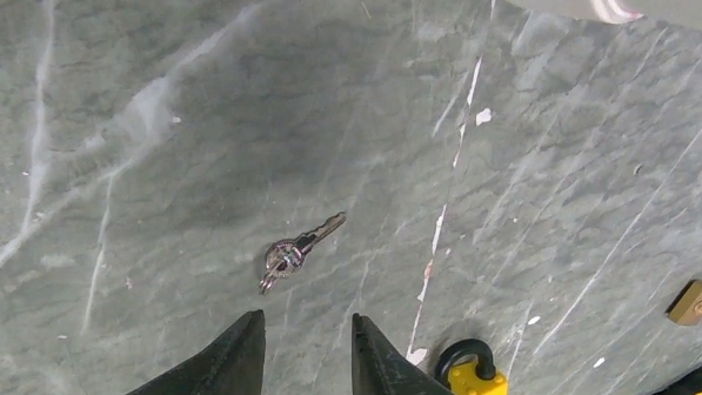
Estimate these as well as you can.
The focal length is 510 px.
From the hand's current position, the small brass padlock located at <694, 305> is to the right.
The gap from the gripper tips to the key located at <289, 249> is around 48 millimeters.
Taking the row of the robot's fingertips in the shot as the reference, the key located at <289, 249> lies above it.
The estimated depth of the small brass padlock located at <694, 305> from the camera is 343 millimeters.
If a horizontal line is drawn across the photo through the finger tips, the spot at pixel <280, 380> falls below it.
